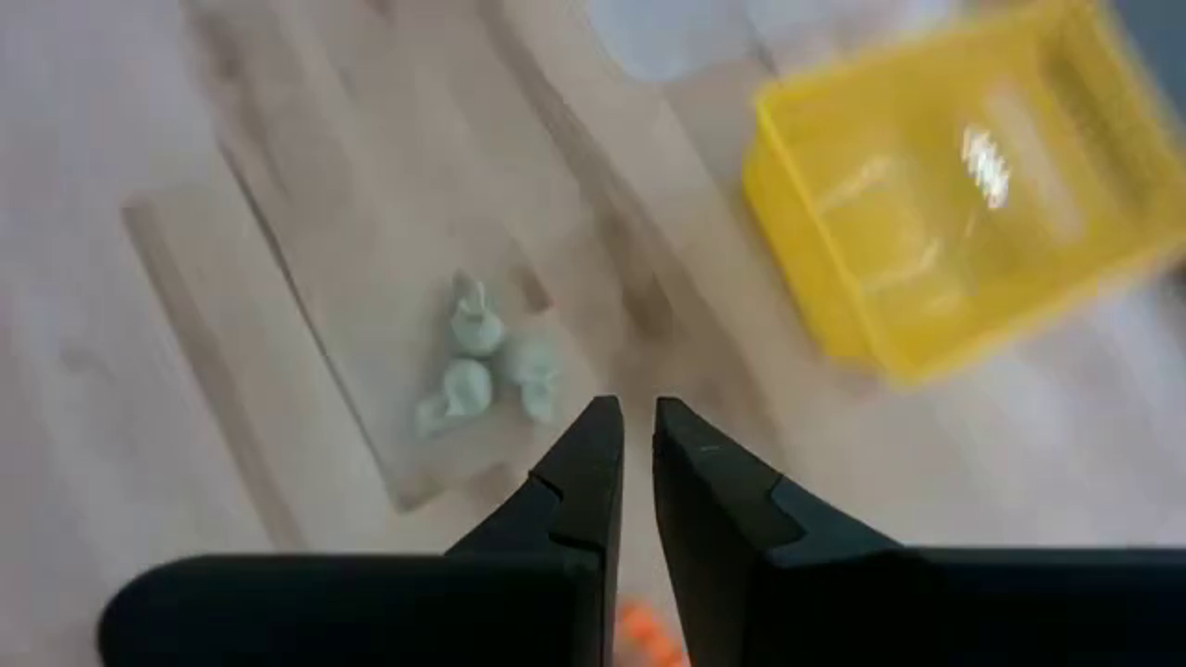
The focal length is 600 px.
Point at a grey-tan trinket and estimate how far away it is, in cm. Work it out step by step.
Position in the image: (486, 373)
Edges: (439, 387), (472, 420)
Apparent span = √((472 - 439)² + (420 - 387)²) = 47 px
Physical span ≈ 1.7 cm
Distance from the camera = focal length · physical span / apparent span = 600 · 1.7 / 47 = 21.7 cm
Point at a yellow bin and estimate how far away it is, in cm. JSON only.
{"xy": [964, 186], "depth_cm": 27.2}
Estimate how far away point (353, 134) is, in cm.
24.4
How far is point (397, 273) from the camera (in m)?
0.237
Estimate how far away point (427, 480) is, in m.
0.225
